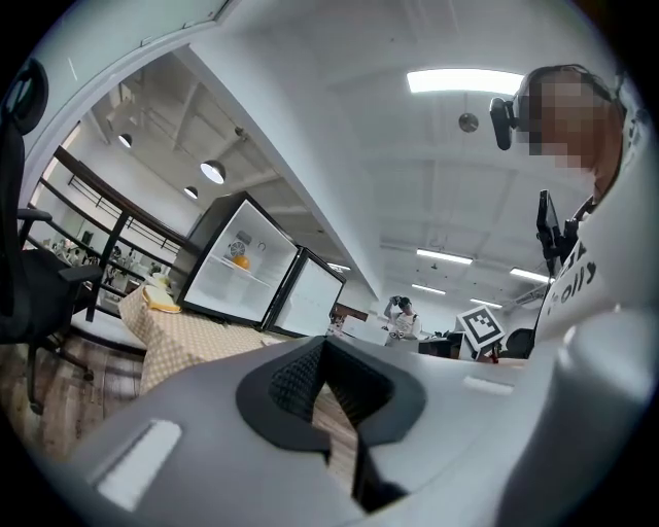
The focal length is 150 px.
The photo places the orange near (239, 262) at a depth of 0.63 meters.
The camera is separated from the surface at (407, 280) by 5.87 meters.
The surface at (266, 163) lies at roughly 3.13 meters from the camera.
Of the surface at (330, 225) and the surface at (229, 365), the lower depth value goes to the surface at (229, 365).
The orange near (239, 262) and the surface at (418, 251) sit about 3.42 meters from each other.
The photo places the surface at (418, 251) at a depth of 3.11 meters.
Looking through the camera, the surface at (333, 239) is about 2.79 meters away.
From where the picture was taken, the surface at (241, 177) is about 3.80 meters away.
